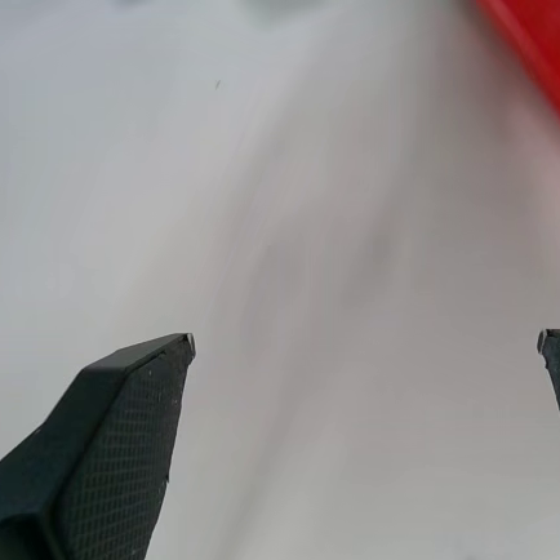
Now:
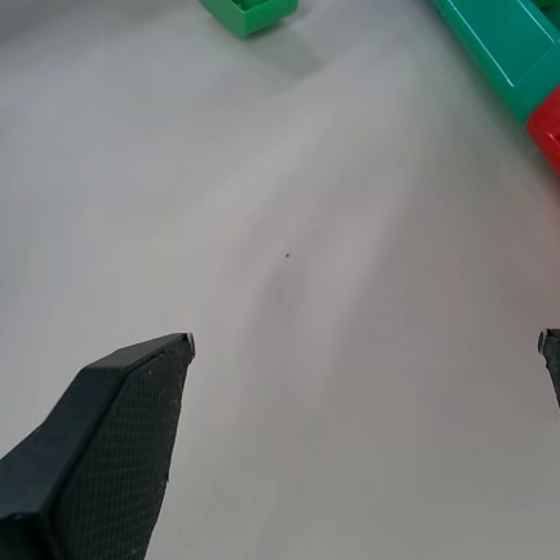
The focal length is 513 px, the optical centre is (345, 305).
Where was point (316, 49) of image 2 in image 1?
out of view
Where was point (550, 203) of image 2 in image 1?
[464, 29]
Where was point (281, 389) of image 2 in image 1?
[218, 218]
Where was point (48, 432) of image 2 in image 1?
on the gripper
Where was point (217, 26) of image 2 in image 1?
out of view
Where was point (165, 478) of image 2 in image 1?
on the gripper
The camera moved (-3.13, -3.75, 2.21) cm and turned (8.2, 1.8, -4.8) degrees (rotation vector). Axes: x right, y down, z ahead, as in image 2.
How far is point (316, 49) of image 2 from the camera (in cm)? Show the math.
In image 1: out of view, so can't triangulate
Depth by eye ≈ 25.8 cm
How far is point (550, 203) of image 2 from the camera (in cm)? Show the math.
In image 1: (464, 29)
Lens distortion: small
With the camera's turn undone = (464, 29) rotated by (-8.2, -1.8, 4.8) degrees = (459, 128)
Parallax in x = 459 - 550 = -91 px
Pixels from centre = 459 - 345 = 114 px
Depth = (focal length × move right - pixels from centre × move ahead) / parallax = (513 × (-3.13) - 114 × 2.21) / (-91) = (-1605.69 - 251.94) / (-91) = -1857.63 / (-91) = 20.4 cm
